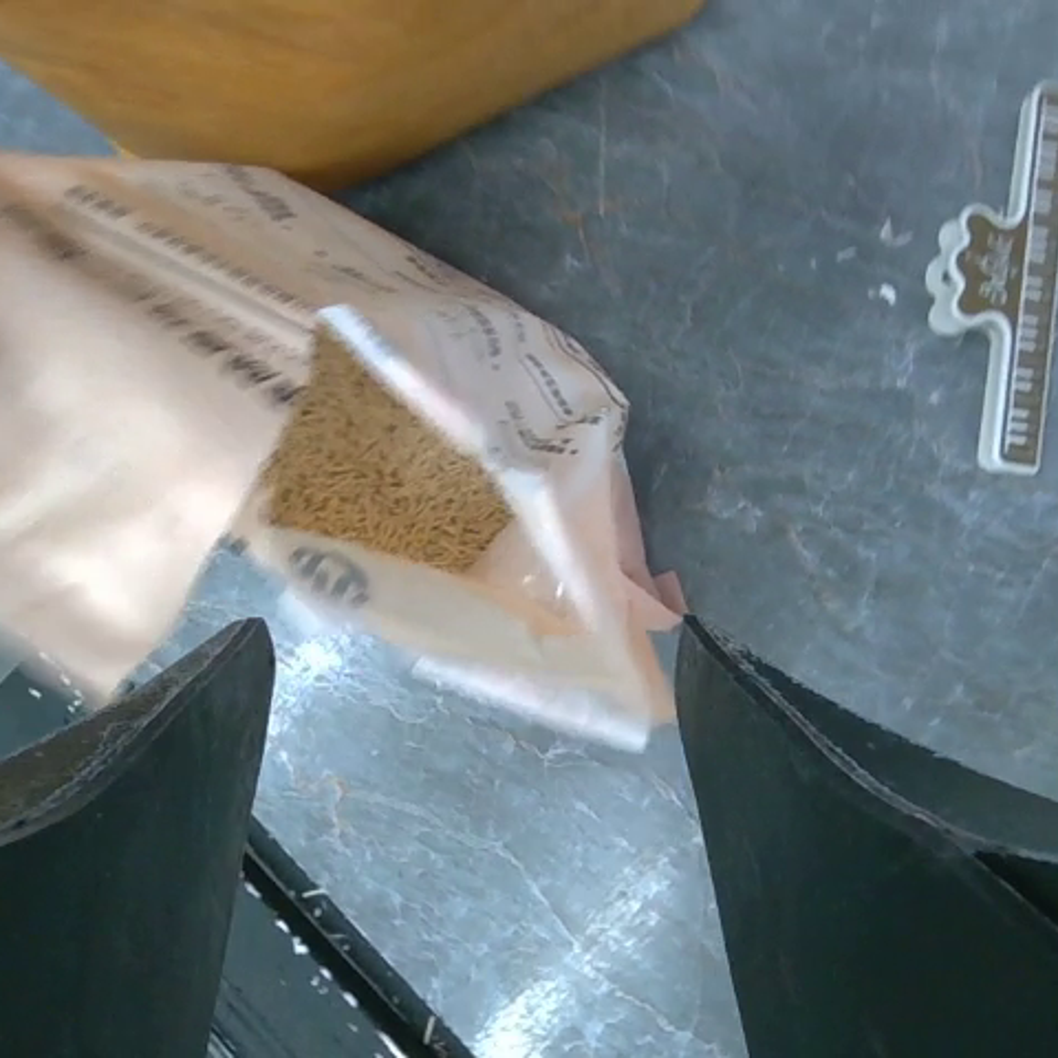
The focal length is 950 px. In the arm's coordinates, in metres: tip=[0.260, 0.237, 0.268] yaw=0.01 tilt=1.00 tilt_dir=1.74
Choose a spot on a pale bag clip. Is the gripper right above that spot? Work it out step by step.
Pale bag clip: pixel (1019, 265)
Spot straight below the gripper: (554, 635)
Error right in the picture ≈ 0.154 m
Error up in the picture ≈ 0.136 m
Picture right, in the arm's axes = (cos(yaw), sin(yaw)) = (cos(0.01), sin(0.01)) = (1.000, 0.010)
Picture up, in the arm's axes = (-sin(yaw), cos(yaw)) = (-0.010, 1.000)
Move = error right * picture right + error up * picture up = 0.154 * (1.000, 0.010) + 0.136 * (-0.010, 1.000) = (0.153, 0.138) m
New position = tip + move = (0.260, 0.237) + (0.153, 0.138) = (0.413, 0.375) m
Distance to move = sqrt(0.153^2 + 0.138^2) = 0.206 m
Lined up (within 0.02 m)? 0.206 >= 0.02, so no
